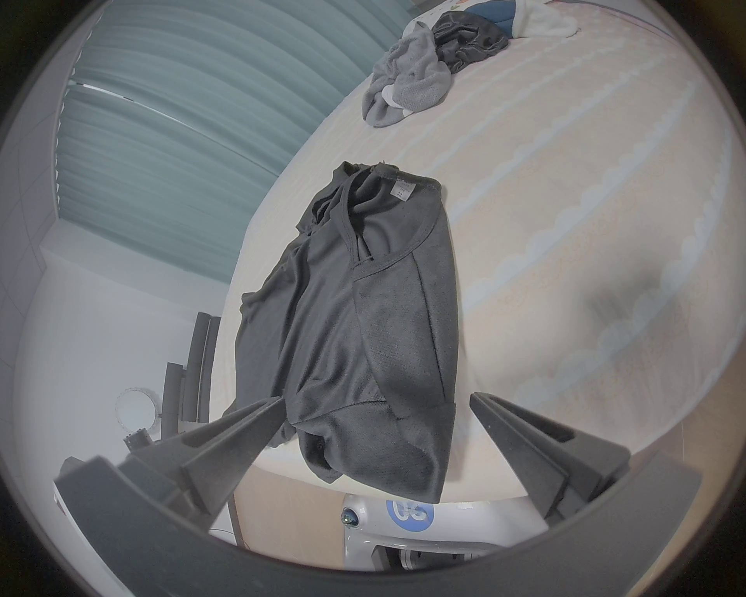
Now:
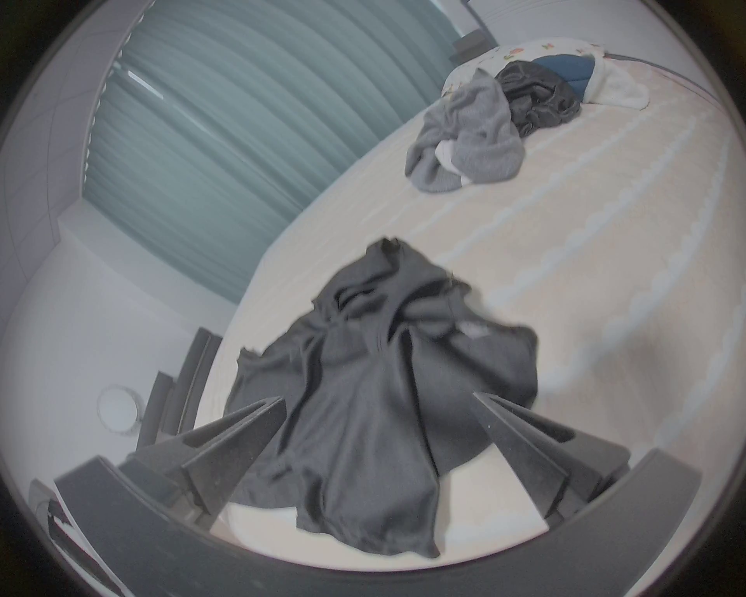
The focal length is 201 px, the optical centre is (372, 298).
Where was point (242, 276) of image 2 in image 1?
[231, 254]
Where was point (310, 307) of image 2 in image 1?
[296, 234]
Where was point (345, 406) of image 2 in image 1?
[327, 280]
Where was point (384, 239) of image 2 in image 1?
[345, 162]
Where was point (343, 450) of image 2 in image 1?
[327, 309]
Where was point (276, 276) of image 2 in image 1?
[264, 234]
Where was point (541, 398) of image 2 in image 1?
[453, 219]
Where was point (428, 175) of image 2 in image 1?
[378, 113]
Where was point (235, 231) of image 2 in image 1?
[217, 211]
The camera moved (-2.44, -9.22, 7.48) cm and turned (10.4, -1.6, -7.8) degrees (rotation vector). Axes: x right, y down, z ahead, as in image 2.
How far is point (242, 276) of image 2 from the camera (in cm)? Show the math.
Match in image 1: (231, 254)
Lens distortion: too large to triangulate
Estimated depth ~ 196.6 cm
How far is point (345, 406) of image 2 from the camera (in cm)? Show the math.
Match in image 1: (327, 280)
Lens distortion: too large to triangulate
Estimated depth ~ 18.8 cm
